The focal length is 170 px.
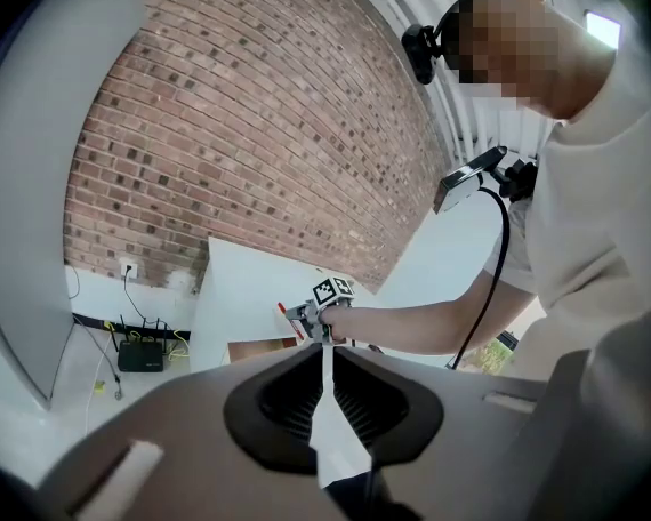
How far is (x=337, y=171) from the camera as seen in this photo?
1.023 meters

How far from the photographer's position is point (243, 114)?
1.971ft

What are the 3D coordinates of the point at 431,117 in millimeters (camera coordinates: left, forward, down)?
(-1001, 1202, -1369)

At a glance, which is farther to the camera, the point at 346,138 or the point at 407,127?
the point at 407,127

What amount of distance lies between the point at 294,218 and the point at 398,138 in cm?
105.0

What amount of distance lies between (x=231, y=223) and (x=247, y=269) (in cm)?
30.2

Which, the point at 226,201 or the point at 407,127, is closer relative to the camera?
the point at 226,201

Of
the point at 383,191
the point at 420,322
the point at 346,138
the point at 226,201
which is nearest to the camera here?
the point at 420,322

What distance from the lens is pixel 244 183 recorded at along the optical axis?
770mm

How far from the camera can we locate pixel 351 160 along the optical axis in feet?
3.379

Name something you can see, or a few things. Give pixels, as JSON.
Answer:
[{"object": "drawer", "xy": [256, 351]}]

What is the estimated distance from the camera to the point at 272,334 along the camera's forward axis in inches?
18.11

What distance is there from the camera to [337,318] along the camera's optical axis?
14.72 inches

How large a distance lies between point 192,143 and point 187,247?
498mm

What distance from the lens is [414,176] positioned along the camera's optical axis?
4.817 ft

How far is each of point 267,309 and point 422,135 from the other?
1.842 meters

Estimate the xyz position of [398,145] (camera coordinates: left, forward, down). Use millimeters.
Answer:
(-580, 1174, -924)

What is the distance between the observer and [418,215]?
6.096ft
